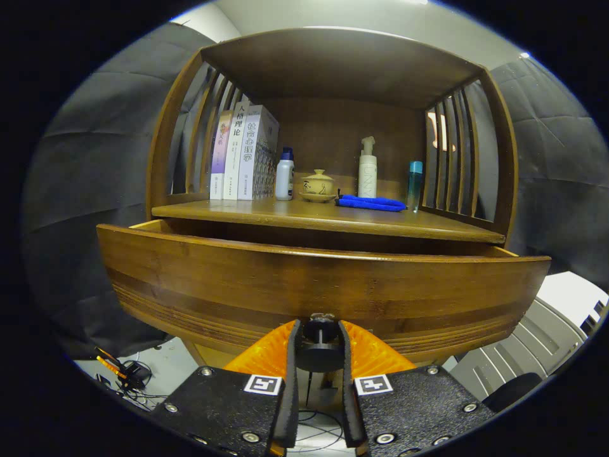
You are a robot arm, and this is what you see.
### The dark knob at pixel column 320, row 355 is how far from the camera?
Approx. 10.9 cm.

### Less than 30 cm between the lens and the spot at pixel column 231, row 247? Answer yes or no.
Yes.

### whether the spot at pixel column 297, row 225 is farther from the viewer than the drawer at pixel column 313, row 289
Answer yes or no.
Yes.

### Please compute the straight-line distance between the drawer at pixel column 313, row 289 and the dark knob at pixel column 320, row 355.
Approx. 5.8 cm.

